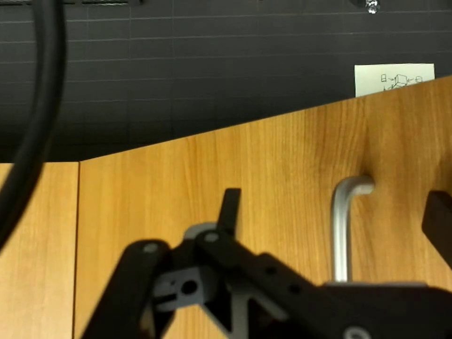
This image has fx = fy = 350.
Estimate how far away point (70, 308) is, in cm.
43.9
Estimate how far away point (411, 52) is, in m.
0.791
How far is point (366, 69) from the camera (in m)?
0.786
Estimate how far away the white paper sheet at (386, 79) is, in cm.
80.6
